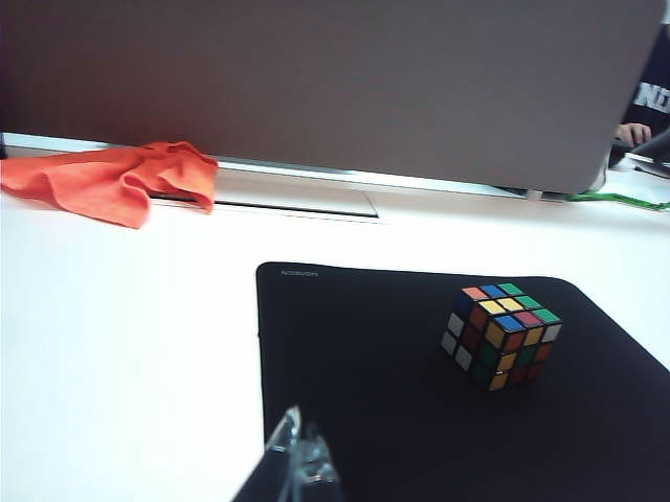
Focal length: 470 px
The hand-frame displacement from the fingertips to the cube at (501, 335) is 0.119 m to the right, 0.136 m down and 0.203 m forward.
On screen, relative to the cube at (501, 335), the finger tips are lower.
